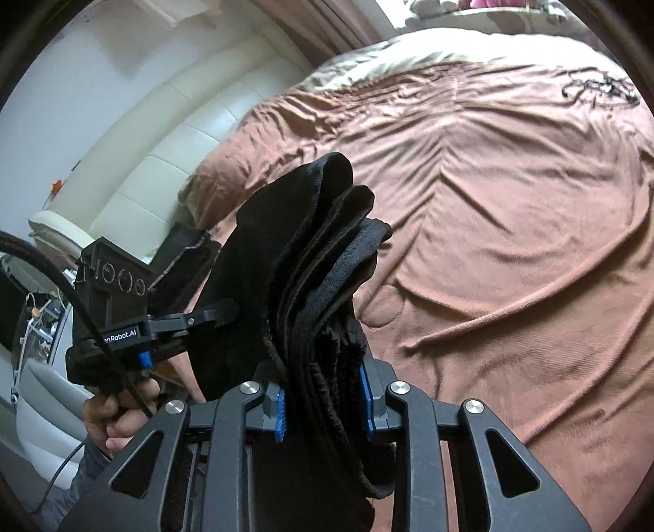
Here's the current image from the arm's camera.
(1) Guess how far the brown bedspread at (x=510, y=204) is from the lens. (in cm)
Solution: 23.1 cm
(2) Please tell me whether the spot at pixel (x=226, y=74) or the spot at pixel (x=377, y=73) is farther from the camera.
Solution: The spot at pixel (x=226, y=74)
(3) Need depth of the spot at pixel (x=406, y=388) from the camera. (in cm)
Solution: 7.7 cm
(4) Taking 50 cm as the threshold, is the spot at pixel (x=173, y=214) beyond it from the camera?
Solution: Yes
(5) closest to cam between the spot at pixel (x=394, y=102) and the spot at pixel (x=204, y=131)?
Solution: The spot at pixel (x=394, y=102)
